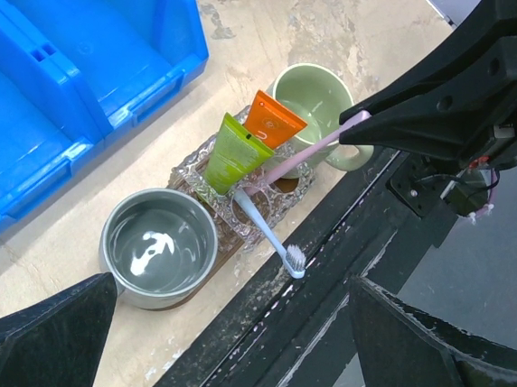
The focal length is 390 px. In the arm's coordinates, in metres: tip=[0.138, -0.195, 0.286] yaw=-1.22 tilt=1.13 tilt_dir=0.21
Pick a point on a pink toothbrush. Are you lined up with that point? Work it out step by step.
Pink toothbrush: pixel (291, 162)
Spot straight below the gripper: (166, 310)
Error right in the picture: about 0.083 m
Error up in the picture: about 0.117 m
Picture right, in the arm's axes = (cos(yaw), sin(yaw)) = (cos(-1.22), sin(-1.22)) = (0.344, -0.939)
Picture up, in the arm's axes = (-sin(yaw), cos(yaw)) = (0.939, 0.344)
Move = error right * picture right + error up * picture up = 0.083 * (0.344, -0.939) + 0.117 * (0.939, 0.344) = (0.138, -0.038) m
Goal = tip + move = (0.138, -0.195) + (0.138, -0.038) = (0.276, -0.233) m
Length of the move = sqrt(0.138^2 + (-0.038)^2) = 0.143 m
Lined up (within 0.02 m)? 0.143 >= 0.02, so no
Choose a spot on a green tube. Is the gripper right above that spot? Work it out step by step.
Green tube: pixel (240, 152)
Spot straight below the gripper: (166, 310)
Error right in the picture: about 0.037 m
Error up in the picture: about 0.114 m
Picture right, in the arm's axes = (cos(yaw), sin(yaw)) = (cos(-1.22), sin(-1.22)) = (0.344, -0.939)
Picture up, in the arm's axes = (-sin(yaw), cos(yaw)) = (0.939, 0.344)
Move = error right * picture right + error up * picture up = 0.037 * (0.344, -0.939) + 0.114 * (0.939, 0.344) = (0.120, 0.004) m
Goal = tip + move = (0.138, -0.195) + (0.120, 0.004) = (0.258, -0.191) m
Length of the move = sqrt(0.120^2 + 0.004^2) = 0.120 m
Lined up (within 0.02 m)? 0.120 >= 0.02, so no
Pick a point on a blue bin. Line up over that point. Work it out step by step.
Blue bin: pixel (12, 85)
Spot straight below the gripper: (166, 310)
Error right in the picture: about -0.177 m
Error up in the picture: about 0.231 m
Picture right, in the arm's axes = (cos(yaw), sin(yaw)) = (cos(-1.22), sin(-1.22)) = (0.344, -0.939)
Picture up, in the arm's axes = (-sin(yaw), cos(yaw)) = (0.939, 0.344)
Move = error right * picture right + error up * picture up = -0.177 * (0.344, -0.939) + 0.231 * (0.939, 0.344) = (0.156, 0.246) m
Goal = tip + move = (0.138, -0.195) + (0.156, 0.246) = (0.294, 0.051) m
Length of the move = sqrt(0.156^2 + 0.246^2) = 0.291 m
Lined up already (within 0.02 m)? 0.291 >= 0.02, so no
